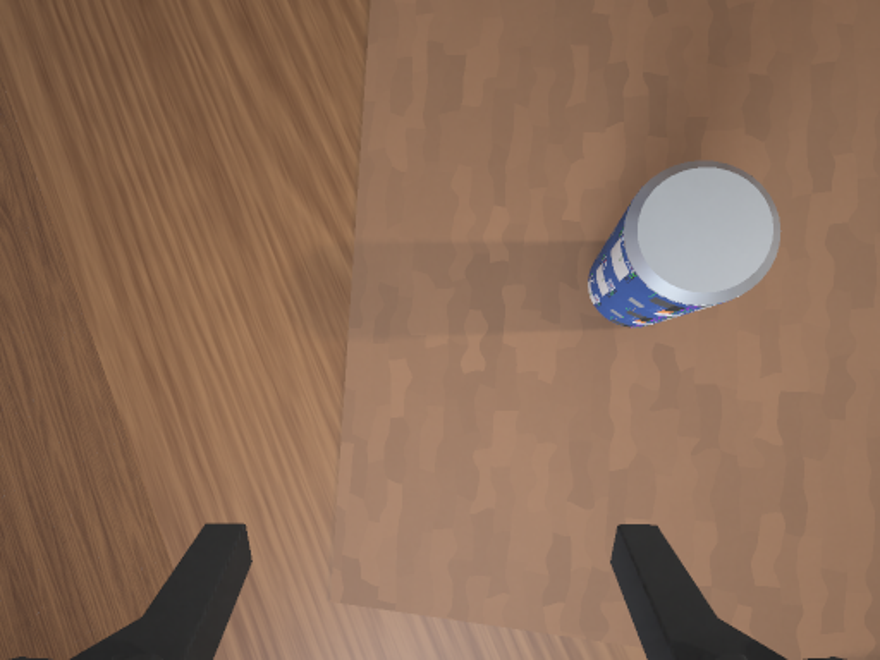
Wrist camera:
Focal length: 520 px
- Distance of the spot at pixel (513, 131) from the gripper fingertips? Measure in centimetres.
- Approximately 29.3cm.
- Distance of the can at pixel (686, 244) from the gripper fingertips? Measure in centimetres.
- Approximately 14.3cm.
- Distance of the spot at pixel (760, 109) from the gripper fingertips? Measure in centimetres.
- Approximately 33.3cm.
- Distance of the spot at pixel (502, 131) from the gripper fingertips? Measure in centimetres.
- Approximately 29.4cm.
